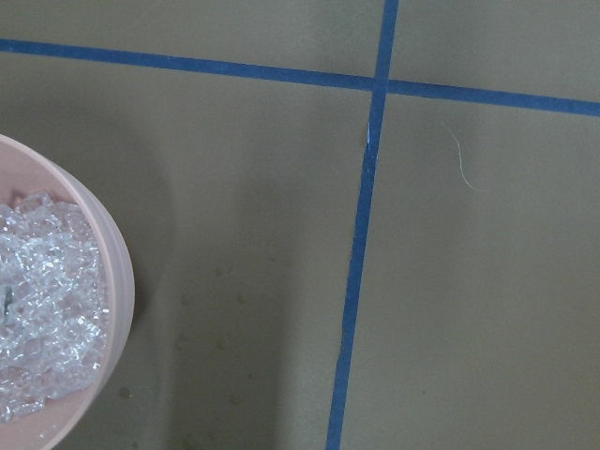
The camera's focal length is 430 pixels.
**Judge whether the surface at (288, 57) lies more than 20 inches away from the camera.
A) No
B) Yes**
A) No

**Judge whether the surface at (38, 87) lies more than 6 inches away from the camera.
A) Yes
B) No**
A) Yes

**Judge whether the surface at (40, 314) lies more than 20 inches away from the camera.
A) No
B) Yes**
A) No

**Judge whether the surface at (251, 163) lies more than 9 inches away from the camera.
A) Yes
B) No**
A) Yes

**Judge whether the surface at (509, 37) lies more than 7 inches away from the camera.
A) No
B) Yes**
B) Yes

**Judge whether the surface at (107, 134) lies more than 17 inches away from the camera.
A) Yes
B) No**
B) No

